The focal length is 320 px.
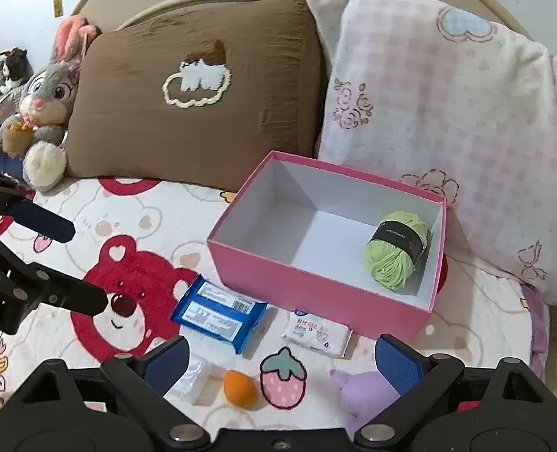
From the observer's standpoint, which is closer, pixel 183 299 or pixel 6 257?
pixel 6 257

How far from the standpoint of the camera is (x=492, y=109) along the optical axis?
34.4cm

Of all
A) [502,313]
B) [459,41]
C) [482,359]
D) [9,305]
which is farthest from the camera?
[502,313]

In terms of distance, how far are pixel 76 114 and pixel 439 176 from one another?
789mm

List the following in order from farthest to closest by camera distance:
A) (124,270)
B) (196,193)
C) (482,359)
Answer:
(196,193) > (124,270) > (482,359)

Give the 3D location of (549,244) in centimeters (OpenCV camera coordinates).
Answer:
(42.4, 1.2, 37.5)

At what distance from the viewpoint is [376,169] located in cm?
47.8

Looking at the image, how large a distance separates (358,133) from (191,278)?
1.121ft

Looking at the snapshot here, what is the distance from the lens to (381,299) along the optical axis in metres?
0.334

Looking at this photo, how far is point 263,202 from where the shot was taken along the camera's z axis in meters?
0.547

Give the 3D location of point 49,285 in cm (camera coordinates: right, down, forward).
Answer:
(-11.2, 2.5, 12.7)

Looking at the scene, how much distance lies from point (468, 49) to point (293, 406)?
1.679 feet

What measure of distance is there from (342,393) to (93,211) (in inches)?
23.77

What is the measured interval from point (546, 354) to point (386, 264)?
31.3 centimetres

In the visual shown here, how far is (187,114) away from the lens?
1.780 ft

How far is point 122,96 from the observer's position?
0.589 meters

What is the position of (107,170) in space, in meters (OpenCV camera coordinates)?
(-0.398, -0.139, 0.675)

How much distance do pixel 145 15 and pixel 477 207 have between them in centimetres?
78.6

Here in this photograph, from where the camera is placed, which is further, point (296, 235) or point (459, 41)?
point (296, 235)

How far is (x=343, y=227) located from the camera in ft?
1.790

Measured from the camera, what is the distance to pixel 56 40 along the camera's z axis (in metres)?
0.650

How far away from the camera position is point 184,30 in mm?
520

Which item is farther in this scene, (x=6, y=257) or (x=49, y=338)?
(x=49, y=338)
